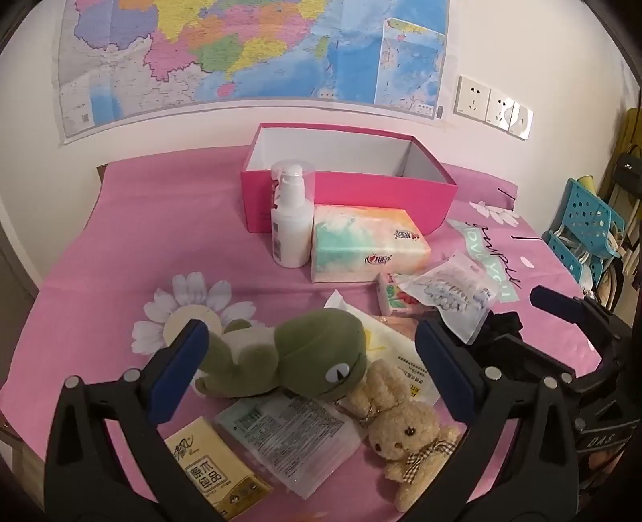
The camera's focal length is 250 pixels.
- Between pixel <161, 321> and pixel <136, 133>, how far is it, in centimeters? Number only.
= 42.4
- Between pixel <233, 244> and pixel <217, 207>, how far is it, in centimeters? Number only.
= 10.1
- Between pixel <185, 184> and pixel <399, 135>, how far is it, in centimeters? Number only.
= 41.1
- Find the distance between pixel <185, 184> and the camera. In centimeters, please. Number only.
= 42.1
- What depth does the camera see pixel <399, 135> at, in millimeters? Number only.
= 388
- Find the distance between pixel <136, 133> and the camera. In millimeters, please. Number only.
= 377
